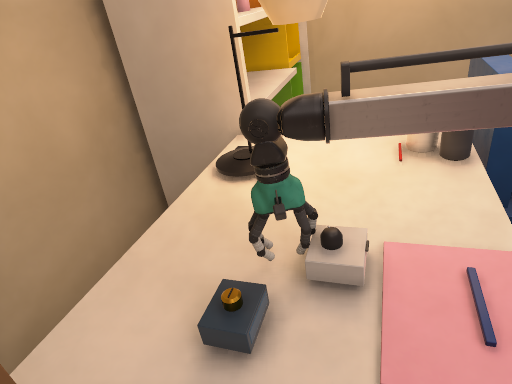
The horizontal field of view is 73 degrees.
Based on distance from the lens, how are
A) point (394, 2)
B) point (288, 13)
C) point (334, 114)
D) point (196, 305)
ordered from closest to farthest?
1. point (334, 114)
2. point (196, 305)
3. point (288, 13)
4. point (394, 2)

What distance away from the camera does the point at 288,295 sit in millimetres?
615

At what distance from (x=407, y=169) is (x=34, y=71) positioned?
119.3cm

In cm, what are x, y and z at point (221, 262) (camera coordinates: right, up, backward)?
(-7.2, -14.7, -72.0)

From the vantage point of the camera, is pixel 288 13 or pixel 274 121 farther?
pixel 288 13

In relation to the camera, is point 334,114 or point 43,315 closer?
point 334,114

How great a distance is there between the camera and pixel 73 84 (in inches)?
49.82

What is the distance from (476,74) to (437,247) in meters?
0.876

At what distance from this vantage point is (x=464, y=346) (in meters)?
0.478

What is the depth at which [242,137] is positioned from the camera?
1352 millimetres

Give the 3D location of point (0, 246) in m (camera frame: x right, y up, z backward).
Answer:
(-0.770, -0.164, -1.042)

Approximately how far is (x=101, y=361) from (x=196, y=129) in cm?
102.8

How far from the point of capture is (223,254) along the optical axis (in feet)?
2.435

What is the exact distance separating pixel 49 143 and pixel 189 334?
942 mm

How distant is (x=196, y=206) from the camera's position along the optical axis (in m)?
0.938

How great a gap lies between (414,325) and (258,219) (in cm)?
29.1

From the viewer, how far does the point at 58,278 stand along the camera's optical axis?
1.235 metres

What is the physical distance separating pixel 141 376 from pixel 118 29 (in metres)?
1.248

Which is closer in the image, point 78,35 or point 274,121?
point 274,121

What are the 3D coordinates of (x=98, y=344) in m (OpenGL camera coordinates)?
(-0.265, -0.257, -0.583)

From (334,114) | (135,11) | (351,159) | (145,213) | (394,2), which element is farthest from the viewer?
(394,2)

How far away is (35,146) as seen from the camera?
1136mm

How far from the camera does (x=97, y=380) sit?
1.721 ft
